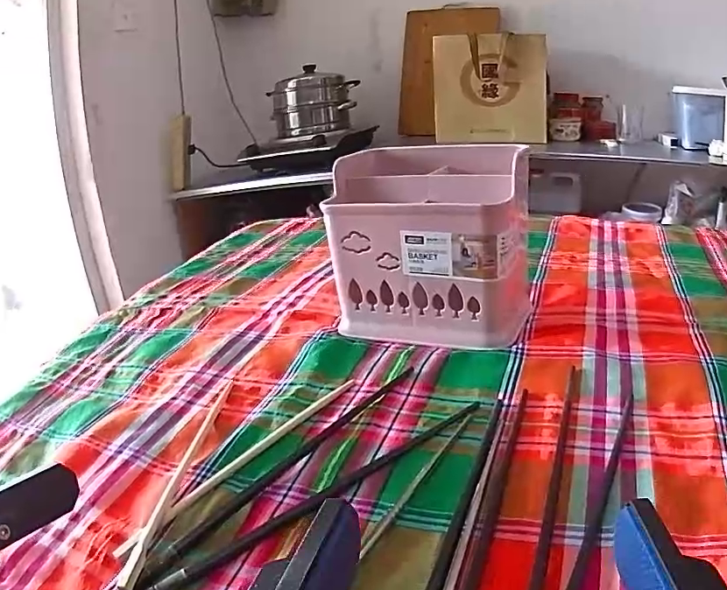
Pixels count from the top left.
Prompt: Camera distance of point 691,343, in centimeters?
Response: 34.7 centimeters.

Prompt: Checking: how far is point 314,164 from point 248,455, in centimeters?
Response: About 128.3 centimeters apart.

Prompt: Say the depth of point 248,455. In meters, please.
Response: Point 248,455 sits about 0.312 meters away.

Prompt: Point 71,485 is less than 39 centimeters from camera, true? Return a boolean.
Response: true

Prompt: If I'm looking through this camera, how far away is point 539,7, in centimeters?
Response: The camera is 150.3 centimeters from point 539,7.

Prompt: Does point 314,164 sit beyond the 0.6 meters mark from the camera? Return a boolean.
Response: true

